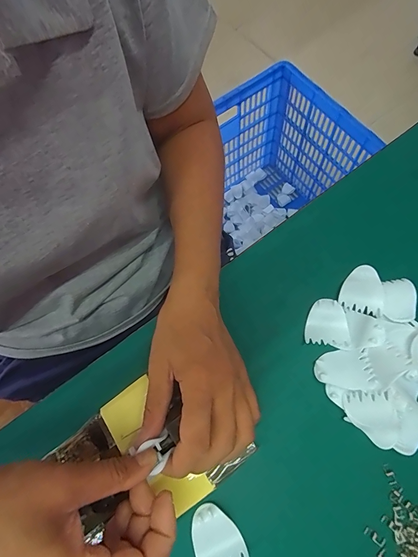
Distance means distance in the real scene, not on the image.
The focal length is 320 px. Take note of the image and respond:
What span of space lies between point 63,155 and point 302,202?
3.333ft

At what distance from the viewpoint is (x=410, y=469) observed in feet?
0.852

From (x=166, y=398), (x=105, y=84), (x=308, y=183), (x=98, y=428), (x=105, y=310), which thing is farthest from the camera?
(x=308, y=183)

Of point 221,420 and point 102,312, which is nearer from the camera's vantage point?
point 221,420

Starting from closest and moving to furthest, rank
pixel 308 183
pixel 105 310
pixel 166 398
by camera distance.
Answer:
pixel 166 398 < pixel 105 310 < pixel 308 183

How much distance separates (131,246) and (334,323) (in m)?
0.229

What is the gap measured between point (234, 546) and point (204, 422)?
0.385ft

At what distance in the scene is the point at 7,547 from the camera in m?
0.163

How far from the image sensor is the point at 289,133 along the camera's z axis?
998mm

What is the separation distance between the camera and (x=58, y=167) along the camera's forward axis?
0.727 feet

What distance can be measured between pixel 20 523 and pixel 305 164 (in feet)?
3.501

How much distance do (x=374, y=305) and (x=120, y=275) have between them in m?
0.271

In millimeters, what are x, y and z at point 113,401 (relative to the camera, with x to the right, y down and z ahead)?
(-86, 111, 289)

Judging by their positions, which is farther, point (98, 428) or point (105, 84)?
point (98, 428)

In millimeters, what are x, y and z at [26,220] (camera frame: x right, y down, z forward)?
(-131, -42, 230)

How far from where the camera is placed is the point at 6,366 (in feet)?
1.414

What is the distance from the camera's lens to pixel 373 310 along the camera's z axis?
0.968 feet

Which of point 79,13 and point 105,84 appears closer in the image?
point 79,13

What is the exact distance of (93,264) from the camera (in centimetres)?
35.2

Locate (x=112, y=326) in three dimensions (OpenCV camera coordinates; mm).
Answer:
(-122, 61, 406)

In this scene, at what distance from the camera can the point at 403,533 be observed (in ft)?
0.809

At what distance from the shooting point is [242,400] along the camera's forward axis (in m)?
0.250

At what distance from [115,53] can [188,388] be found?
0.231 m
